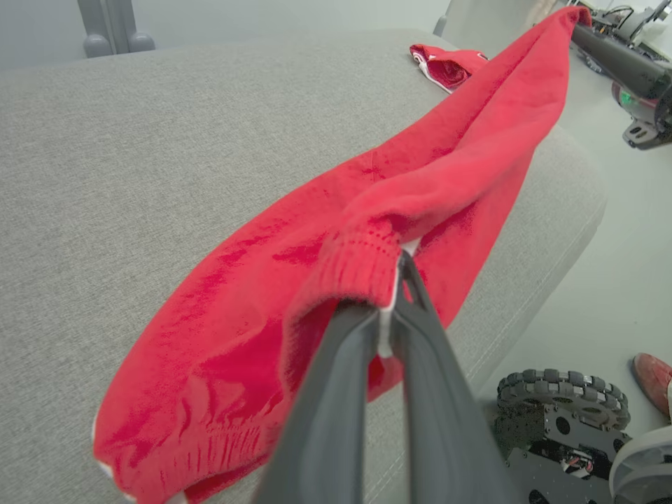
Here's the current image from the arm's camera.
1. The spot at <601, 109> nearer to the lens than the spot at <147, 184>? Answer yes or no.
no
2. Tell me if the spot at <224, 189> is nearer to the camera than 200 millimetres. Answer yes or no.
no
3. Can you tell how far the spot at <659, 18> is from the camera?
Its depth is about 1878 millimetres.
